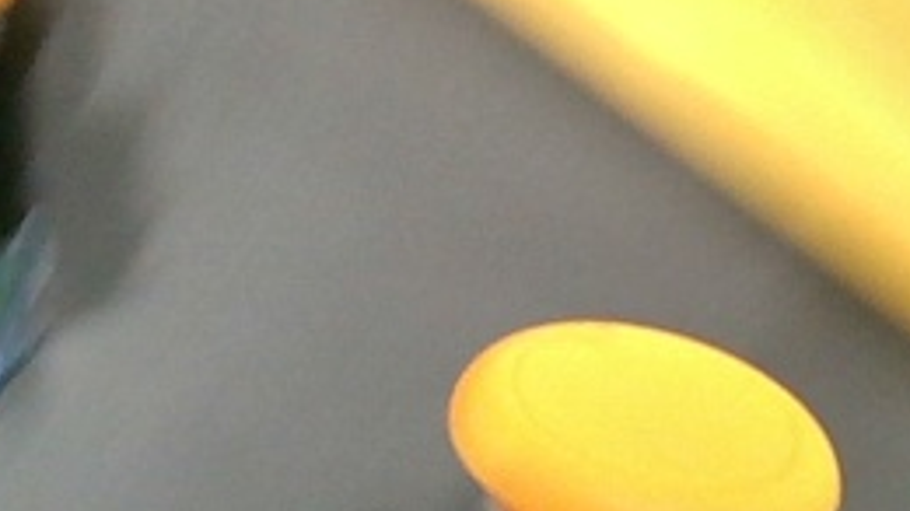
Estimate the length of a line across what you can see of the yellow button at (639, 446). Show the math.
True size ≈ 4.1 cm
Opposite edges: (453, 396), (838, 501)
Size in the image = √((838 - 453)² + (501 - 396)²) = 399 px
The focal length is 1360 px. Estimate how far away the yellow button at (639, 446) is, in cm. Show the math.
Distance from the camera = focal length · true size / size in the image = 1360 · 4.1 / 399 = 14.0 cm
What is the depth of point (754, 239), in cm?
26.0
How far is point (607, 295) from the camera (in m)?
0.260
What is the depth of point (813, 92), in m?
0.223
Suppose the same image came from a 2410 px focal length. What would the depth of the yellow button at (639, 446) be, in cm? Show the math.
Distance from the camera = focal length · true size / size in the image = 2410 · 4.1 / 399 = 24.8 cm
